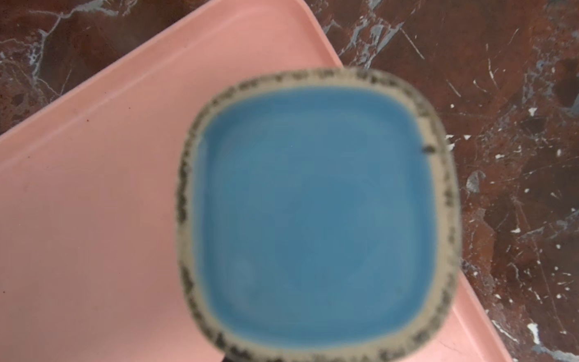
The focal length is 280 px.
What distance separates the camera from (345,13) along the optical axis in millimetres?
166

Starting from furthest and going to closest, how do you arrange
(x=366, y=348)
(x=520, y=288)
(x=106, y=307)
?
(x=106, y=307) → (x=520, y=288) → (x=366, y=348)

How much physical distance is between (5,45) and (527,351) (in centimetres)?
35.0

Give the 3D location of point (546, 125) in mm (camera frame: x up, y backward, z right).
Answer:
(28, -146, 139)

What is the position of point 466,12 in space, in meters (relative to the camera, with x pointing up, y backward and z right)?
(0.089, -0.158, 0.101)

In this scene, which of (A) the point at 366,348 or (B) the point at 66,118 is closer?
(A) the point at 366,348

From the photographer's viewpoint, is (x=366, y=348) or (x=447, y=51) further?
(x=447, y=51)

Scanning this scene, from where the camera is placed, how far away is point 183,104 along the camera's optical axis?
0.17m

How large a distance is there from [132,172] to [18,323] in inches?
4.14

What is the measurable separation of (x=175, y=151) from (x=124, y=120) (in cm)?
3.7

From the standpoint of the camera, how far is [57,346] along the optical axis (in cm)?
15.9

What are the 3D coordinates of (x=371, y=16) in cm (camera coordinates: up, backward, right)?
(8.9, -16.4, 4.8)

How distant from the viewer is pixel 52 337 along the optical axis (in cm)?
16.0

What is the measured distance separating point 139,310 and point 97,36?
159 mm

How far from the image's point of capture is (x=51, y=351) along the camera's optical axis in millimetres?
159

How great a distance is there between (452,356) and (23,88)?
0.956 feet

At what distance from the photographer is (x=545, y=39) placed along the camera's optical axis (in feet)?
0.50

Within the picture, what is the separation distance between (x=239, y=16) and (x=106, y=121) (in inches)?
3.86

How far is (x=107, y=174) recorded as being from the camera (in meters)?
0.17

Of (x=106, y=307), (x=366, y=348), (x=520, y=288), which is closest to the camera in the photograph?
(x=366, y=348)

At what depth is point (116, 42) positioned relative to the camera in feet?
0.59

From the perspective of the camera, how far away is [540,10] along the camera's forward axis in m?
0.15
